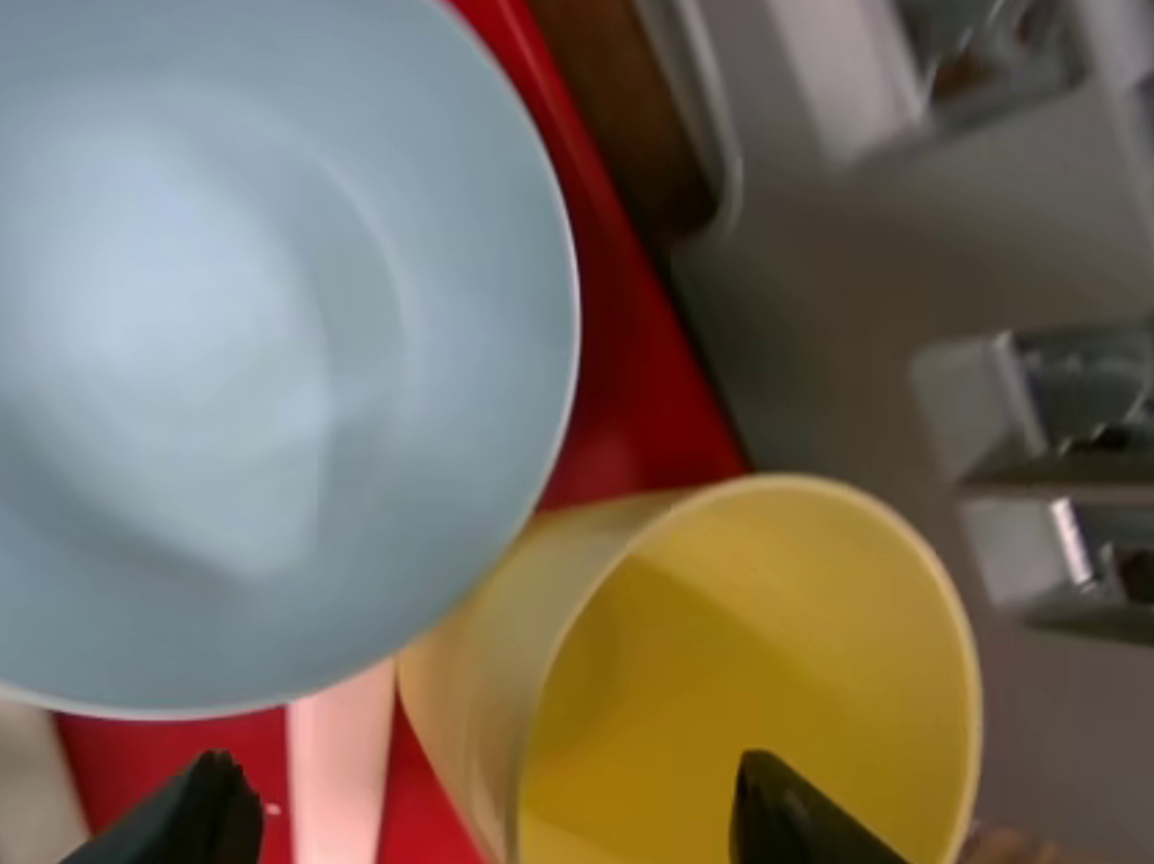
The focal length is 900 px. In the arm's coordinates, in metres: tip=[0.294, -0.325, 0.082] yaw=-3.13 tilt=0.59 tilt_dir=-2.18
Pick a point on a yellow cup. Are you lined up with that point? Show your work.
Yellow cup: at (744, 727)
Going straight down, the gripper lands at: (479, 790)
Offset right in the image ≈ 0.063 m
Offset up in the image ≈ -0.008 m (measured in the arm's xy plane; from this camera angle, the point appears above the landing spot)
Image right, in the arm's axes = (cos(yaw), sin(yaw)) = (cos(-3.13), sin(-3.13)) = (-1.000, -0.012)
Image up, in the arm's axes = (-sin(yaw), cos(yaw)) = (0.012, -1.000)
Move = offset right × image right + offset up × image up = 0.063 × (-1.000, -0.012) + (-0.008) × (0.012, -1.000) = (-0.063, 0.007) m
Target = tip + move = (0.294, -0.325) + (-0.063, 0.007) = (0.231, -0.318) m
Distance to move = √((-0.063)² + 0.007²) = 0.063 m
Lined up (within 0.02 m)? 0.063 ≥ 0.02, so no
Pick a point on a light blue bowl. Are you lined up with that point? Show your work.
Light blue bowl: at (136, 310)
Going straight down, the gripper lands at: (479, 790)
Offset right in the image ≈ -0.036 m
Offset up in the image ≈ 0.064 m
Image right, in the arm's axes = (cos(yaw), sin(yaw)) = (cos(-3.13), sin(-3.13)) = (-1.000, -0.012)
Image up, in the arm's axes = (-sin(yaw), cos(yaw)) = (0.012, -1.000)
Move = offset right × image right + offset up × image up = -0.036 × (-1.000, -0.012) + 0.064 × (0.012, -1.000) = (0.037, -0.064) m
Target = tip + move = (0.294, -0.325) + (0.037, -0.064) = (0.331, -0.389) m
Distance to move = √(0.037² + (-0.064)²) = 0.074 m
Lined up (within 0.02 m)? 0.074 ≥ 0.02, so no
